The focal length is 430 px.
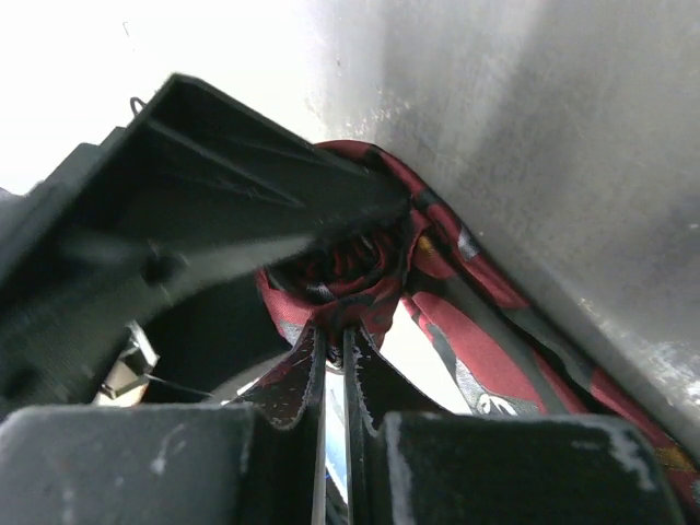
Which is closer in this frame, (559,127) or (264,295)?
(559,127)

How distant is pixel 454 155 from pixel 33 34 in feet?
2.58

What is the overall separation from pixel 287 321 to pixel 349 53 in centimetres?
9.1

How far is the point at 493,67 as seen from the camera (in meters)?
0.09

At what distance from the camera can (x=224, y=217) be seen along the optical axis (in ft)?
0.37

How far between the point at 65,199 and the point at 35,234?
0.01m

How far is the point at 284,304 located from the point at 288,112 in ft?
0.37

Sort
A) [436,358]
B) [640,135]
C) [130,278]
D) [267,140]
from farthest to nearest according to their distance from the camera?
[436,358], [267,140], [130,278], [640,135]

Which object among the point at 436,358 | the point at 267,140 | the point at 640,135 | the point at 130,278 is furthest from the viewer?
the point at 436,358

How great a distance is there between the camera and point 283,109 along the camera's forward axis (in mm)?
215

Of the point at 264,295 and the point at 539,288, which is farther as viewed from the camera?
the point at 264,295

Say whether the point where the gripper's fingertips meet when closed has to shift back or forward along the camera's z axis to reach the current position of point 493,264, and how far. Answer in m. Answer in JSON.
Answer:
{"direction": "back", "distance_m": 0.028}

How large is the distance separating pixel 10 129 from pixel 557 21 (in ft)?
2.96

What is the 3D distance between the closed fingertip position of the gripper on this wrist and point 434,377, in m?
0.07

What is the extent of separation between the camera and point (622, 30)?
0.220 feet

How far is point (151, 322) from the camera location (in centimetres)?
16.4

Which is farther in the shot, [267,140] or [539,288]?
[267,140]

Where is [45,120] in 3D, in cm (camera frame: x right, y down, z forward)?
(-52.2, -24.9, 72.5)

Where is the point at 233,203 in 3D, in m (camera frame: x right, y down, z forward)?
(-0.032, -0.017, 0.117)

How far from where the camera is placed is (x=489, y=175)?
0.11 meters

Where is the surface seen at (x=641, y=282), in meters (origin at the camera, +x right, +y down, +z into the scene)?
(0.057, 0.003, 0.083)

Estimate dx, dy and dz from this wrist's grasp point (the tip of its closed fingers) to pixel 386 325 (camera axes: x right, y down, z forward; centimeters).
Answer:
(1.7, 0.1, 0.4)

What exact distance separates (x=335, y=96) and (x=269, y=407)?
4.88 inches

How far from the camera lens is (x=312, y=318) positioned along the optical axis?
0.427ft

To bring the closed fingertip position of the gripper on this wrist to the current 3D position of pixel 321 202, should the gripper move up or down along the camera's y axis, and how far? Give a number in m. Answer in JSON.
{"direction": "up", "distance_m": 0.038}

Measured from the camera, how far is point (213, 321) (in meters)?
0.17

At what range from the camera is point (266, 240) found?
0.365 feet
